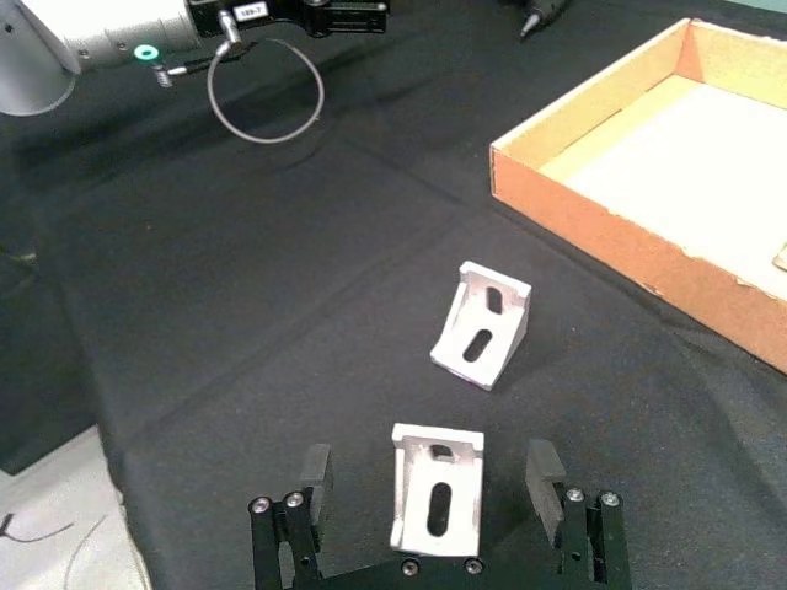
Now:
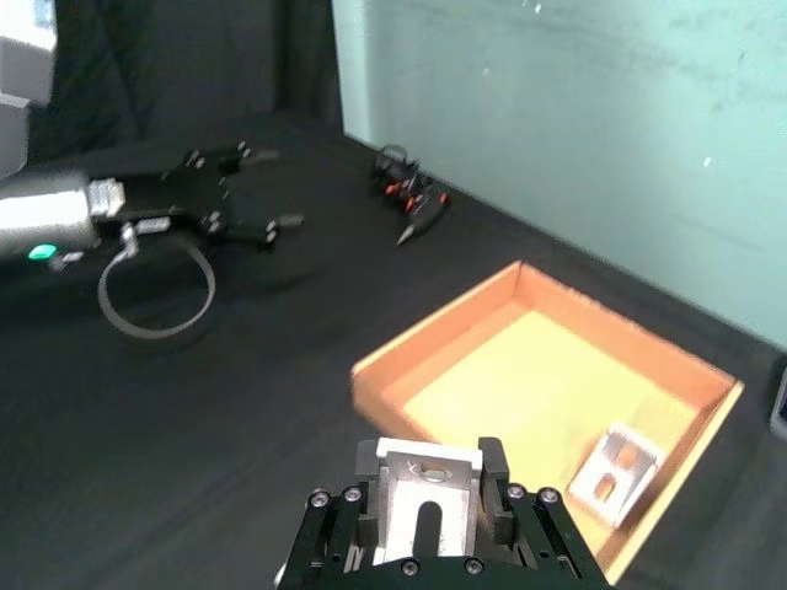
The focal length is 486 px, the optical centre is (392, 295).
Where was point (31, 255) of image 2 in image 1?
[136, 52]
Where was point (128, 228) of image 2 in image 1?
[225, 15]
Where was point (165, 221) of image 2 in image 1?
[262, 8]
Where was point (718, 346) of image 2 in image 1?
out of view
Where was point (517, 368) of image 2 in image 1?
[687, 144]
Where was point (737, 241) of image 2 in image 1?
out of view
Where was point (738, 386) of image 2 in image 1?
out of view
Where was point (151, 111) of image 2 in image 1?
out of view
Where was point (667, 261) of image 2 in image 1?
out of view
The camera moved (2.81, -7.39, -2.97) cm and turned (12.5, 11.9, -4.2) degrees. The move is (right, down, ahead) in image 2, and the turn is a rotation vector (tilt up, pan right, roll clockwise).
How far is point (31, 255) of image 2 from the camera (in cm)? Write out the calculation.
Match in image 1: (136, 52)
Lens distortion: small
With the camera's turn undone = (136, 52) rotated by (-12.5, -11.9, 4.2) degrees = (38, 129)
Disparity in y = 129 - 255 = -126 px
Pixels from centre = 129 - 295 = -166 px
Depth = (focal length * move down - pixels from centre * move ahead) / disparity = (486 * (-7.39) - (-166) * (-2.97)) / (-126) = (-3591.54 - 493.02) / (-126) = -4084.56 / (-126) = 32.4 cm
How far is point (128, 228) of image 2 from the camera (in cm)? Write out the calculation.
Match in image 1: (225, 15)
Lens distortion: small
With the camera's turn undone = (225, 15) rotated by (-12.5, -11.9, 4.2) degrees = (144, 110)
Disparity in y = 110 - 228 = -118 px
Pixels from centre = 110 - 295 = -185 px
Depth = (focal length * move down - pixels from centre * move ahead) / disparity = (486 * (-7.39) - (-185) * (-2.97)) / (-118) = (-3591.54 - 549.45) / (-118) = -4140.99 / (-118) = 35.1 cm
